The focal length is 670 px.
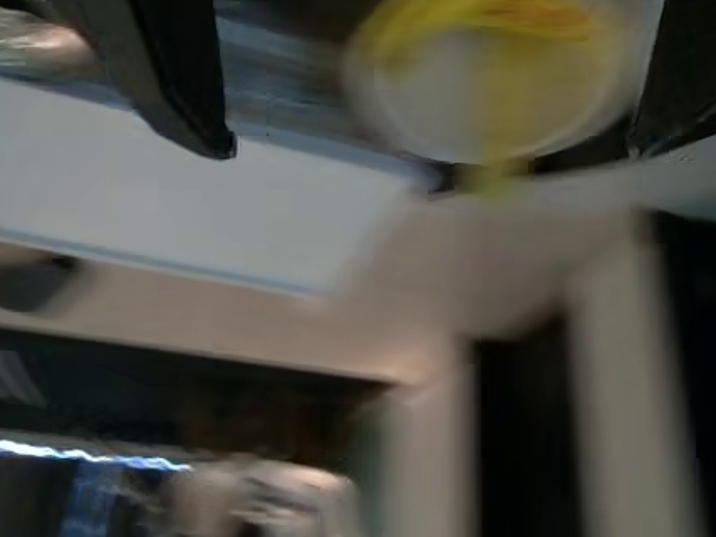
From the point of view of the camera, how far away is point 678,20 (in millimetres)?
89

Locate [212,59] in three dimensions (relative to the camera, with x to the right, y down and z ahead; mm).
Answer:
(-21, -30, 96)

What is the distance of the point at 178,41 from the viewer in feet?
0.267

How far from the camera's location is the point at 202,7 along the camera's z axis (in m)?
0.089

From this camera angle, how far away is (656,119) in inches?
3.92

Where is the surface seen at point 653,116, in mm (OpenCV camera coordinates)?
(46, -24, 101)

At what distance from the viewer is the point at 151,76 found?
0.079 metres

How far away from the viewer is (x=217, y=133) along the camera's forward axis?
3.95 inches

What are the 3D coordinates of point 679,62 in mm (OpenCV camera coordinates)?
(46, -29, 91)

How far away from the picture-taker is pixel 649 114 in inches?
4.00

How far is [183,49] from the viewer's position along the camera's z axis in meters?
0.084

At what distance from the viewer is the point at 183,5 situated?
8.2 centimetres
